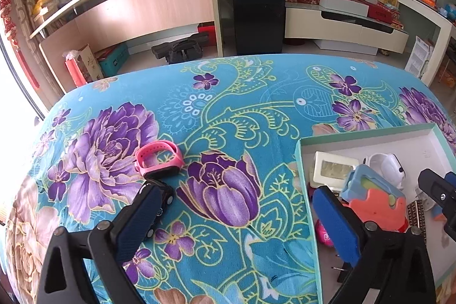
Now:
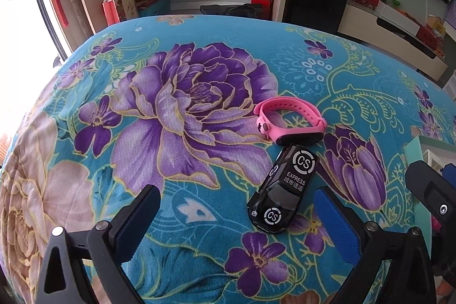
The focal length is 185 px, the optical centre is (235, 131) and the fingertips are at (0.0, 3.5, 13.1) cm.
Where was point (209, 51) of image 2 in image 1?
[119, 112]
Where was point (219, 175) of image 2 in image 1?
[116, 204]
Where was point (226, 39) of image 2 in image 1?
[132, 97]
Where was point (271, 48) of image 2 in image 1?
[161, 96]
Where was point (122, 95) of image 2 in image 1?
[69, 158]
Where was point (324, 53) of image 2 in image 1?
[209, 84]
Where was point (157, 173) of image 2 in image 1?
[87, 207]
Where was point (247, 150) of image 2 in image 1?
[131, 186]
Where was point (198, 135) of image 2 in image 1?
[106, 180]
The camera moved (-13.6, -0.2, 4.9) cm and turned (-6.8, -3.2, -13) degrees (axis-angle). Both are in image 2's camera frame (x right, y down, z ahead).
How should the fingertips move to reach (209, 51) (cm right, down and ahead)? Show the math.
Match in image 1: (119, 112)
Lens distortion: too large to triangulate
Depth ≈ 23.0 cm
Right of the camera ≈ -3.5 cm
Down from the camera ≈ -10.8 cm
Offset = (right, down, depth) - fingertips = (-3.5, -10.8, 23.0) - (0.0, 3.5, 13.1) = (-3.5, -14.3, 9.9) cm
If I closed now, would that point be between the fingertips? no
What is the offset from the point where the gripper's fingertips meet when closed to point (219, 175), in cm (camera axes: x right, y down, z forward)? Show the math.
Match in image 1: (116, 204)
Lens distortion: too large to triangulate
Depth ≈ 14.4 cm
Right of the camera = (x - centre x) × depth / focal length = (219 - 235) × 14.4 / 185 = -1.2 cm
Down from the camera = (y - centre y) × depth / focal length = (175 - 131) × 14.4 / 185 = 3.4 cm
Offset = (right, down, depth) - fingertips = (-1.2, 3.4, 14.4) - (0.0, 3.5, 13.1) = (-1.2, -0.1, 1.3) cm
If I closed now, would that point be between the fingertips? maybe
